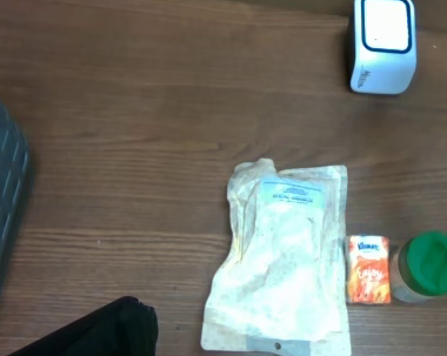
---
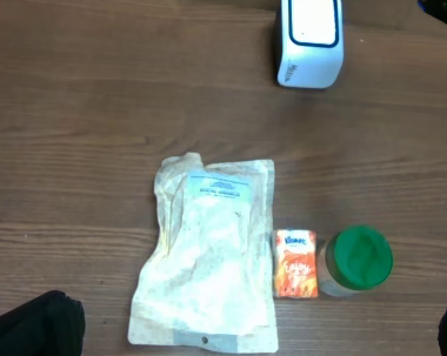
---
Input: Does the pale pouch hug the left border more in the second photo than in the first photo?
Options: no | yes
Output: yes
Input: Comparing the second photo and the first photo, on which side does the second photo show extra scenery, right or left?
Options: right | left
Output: right
